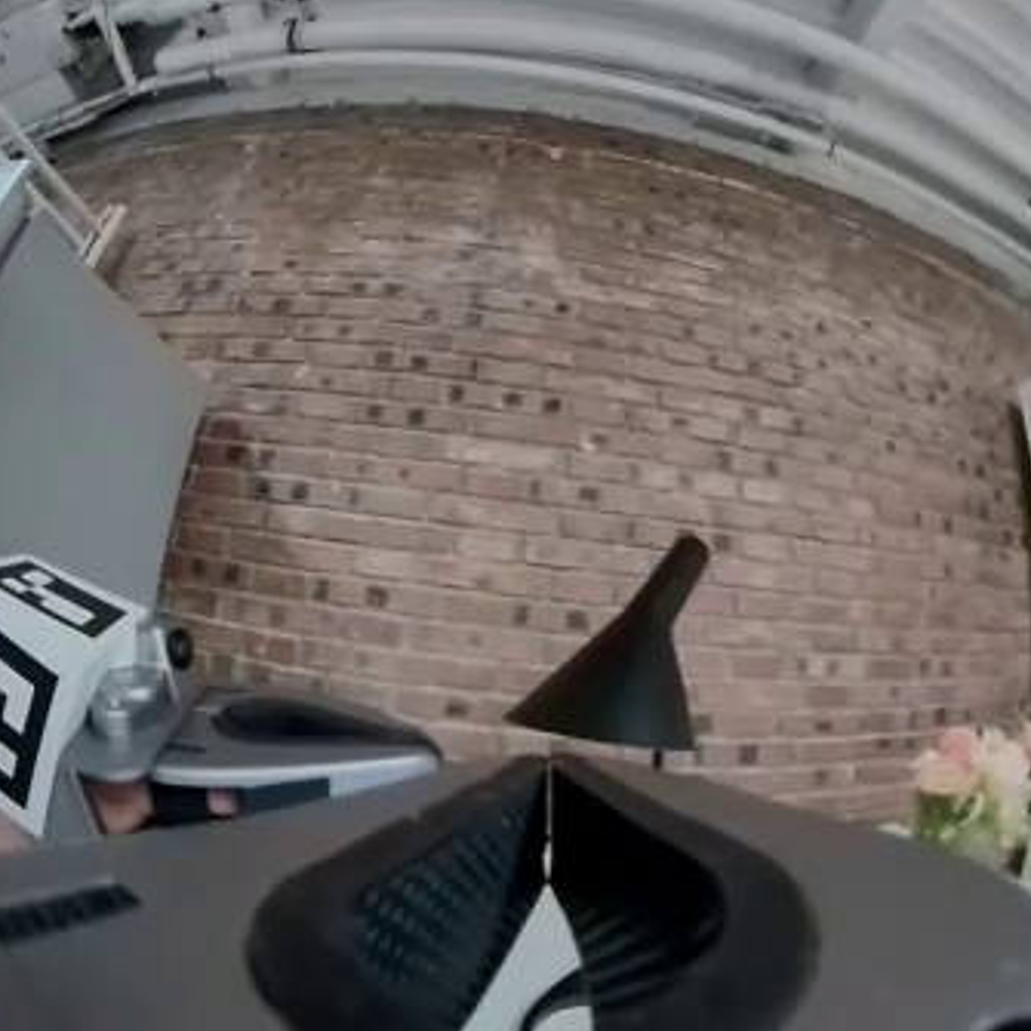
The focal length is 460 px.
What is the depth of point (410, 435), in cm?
87.5
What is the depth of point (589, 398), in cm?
94.0
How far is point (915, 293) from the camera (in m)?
1.19
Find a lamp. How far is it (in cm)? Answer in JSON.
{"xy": [623, 690], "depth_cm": 31.8}
